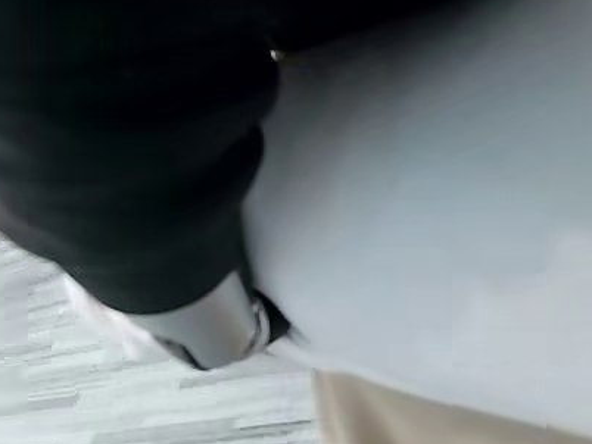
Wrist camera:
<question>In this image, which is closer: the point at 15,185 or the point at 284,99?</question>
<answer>point at 15,185</answer>
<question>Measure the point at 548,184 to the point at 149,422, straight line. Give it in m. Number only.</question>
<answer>1.021</answer>
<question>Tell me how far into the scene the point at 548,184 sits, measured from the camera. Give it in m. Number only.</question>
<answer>0.083</answer>
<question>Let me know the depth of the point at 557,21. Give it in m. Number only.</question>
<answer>0.070</answer>
